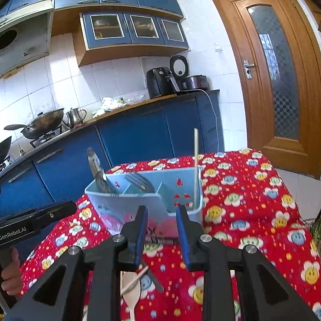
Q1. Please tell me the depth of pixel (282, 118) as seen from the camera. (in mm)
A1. Pixel (282, 118) sits about 971 mm away.

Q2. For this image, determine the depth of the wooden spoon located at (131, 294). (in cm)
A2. Looks like 14.4 cm.

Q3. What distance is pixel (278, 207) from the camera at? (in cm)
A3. 21.3 cm.

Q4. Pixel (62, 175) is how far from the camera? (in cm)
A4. The camera is 64.7 cm from pixel (62, 175).

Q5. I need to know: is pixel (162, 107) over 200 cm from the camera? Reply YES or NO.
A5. NO

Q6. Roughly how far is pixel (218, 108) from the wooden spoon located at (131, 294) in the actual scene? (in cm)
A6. I'd say 162.5 cm.

